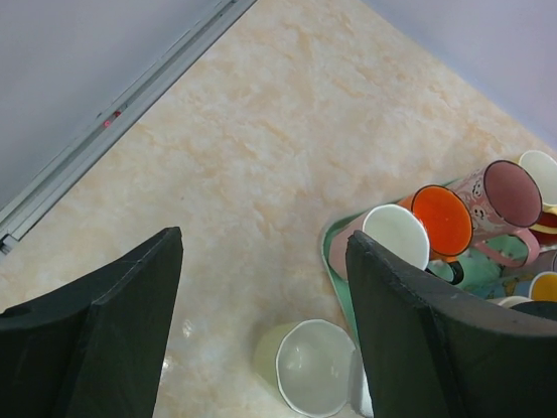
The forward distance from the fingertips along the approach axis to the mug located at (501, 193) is 22.0 cm.
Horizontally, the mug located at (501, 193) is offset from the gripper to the right.
